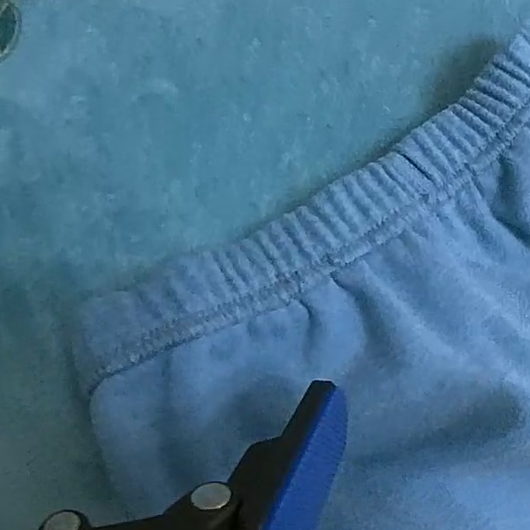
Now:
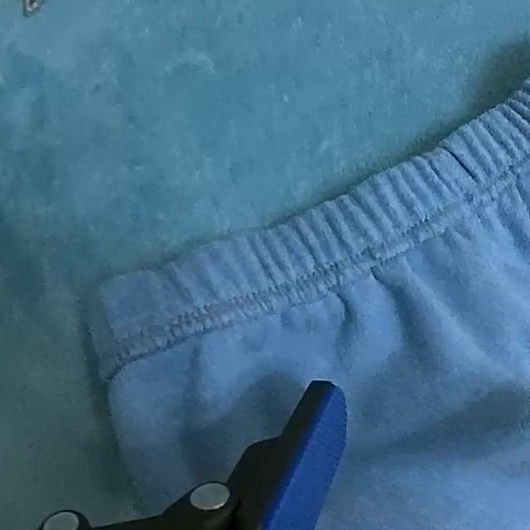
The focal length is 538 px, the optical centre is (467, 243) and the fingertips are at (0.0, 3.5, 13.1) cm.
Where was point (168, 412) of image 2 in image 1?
[147, 424]
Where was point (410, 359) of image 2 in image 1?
[374, 355]
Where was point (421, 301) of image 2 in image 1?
[381, 300]
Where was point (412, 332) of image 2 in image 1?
[374, 330]
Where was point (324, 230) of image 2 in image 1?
[284, 240]
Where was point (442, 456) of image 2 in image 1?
[417, 450]
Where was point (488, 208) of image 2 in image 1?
[446, 206]
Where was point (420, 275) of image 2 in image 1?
[380, 276]
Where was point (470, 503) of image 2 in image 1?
[449, 497]
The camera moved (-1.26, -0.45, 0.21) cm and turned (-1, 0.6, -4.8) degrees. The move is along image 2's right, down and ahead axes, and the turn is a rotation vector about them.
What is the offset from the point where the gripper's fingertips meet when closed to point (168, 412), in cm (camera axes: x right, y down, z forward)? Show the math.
Same point in image 1: (147, 424)
Lens distortion: too large to triangulate
Depth by eye ≈ 11.4 cm
Right of the camera ≈ -7.4 cm
Down from the camera ≈ 4.2 cm
From the fingertips = (right, down, depth) − fingertips = (-7.4, 4.2, 11.4) − (0.0, 3.5, 13.1) = (-7.4, 0.7, -1.7) cm
Between the fingers? no
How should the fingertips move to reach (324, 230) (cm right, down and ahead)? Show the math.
Same point in image 1: (284, 240)
Lens distortion: small
Corrected for the turn = (284, 240) rotated by (1, -0.6, 4.8) degrees = (279, 215)
Shift in x = 279 − 324 = -45 px
Pixels from centre = 279 − 467 = -188 px
Depth = (focal length × move right − pixels from centre × move ahead) ÷ shift = (538 × (-1.26) − (-188) × 0.21) ÷ (-45) = (-677.88 − (-39.48)) ÷ (-45) = -638.4 ÷ (-45) = 14.2 cm
Right of the camera = (x − centre x) × depth ÷ focal length = (324 − 467) × 14.2 ÷ 538 = -3.8 cm
Down from the camera = (y − centre y) × depth ÷ focal length = (230 − 243) × 14.2 ÷ 538 = -0.3 cm
From the fingertips = (right, down, depth) − fingertips = (-3.8, -0.3, 14.2) − (0.0, 3.5, 13.1) = (-3.8, -3.8, 1.1) cm
Between the fingers? no
